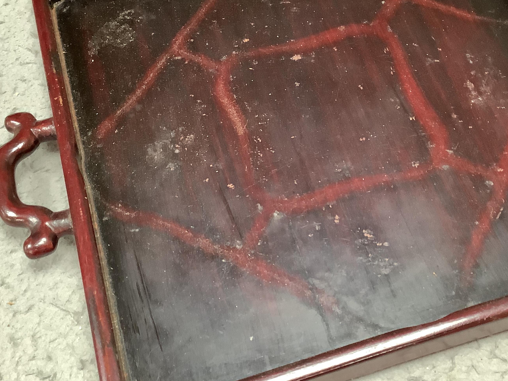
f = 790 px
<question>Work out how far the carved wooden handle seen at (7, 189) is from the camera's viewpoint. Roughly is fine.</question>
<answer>493mm</answer>
